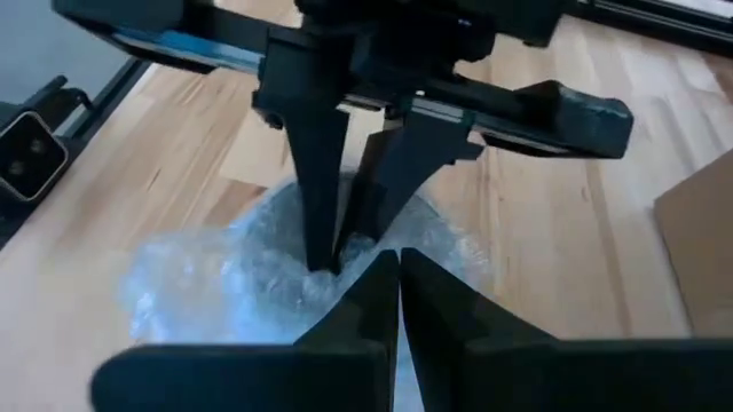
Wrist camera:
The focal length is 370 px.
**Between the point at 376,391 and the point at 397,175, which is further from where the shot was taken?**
point at 397,175

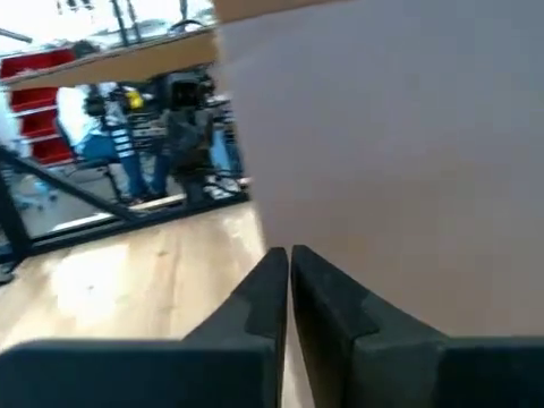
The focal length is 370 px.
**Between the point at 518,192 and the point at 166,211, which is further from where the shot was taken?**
point at 166,211

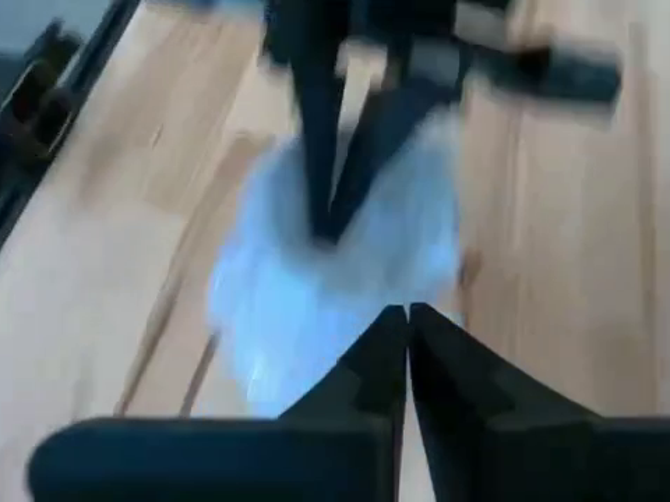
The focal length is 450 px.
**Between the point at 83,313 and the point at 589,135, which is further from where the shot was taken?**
point at 589,135

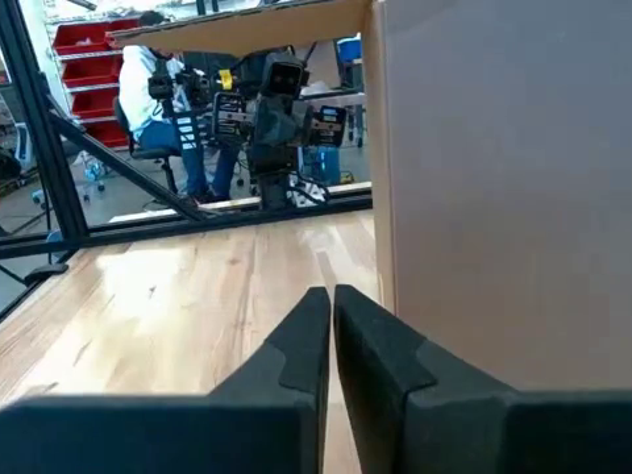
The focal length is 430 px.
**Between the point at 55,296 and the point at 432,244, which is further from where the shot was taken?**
point at 55,296

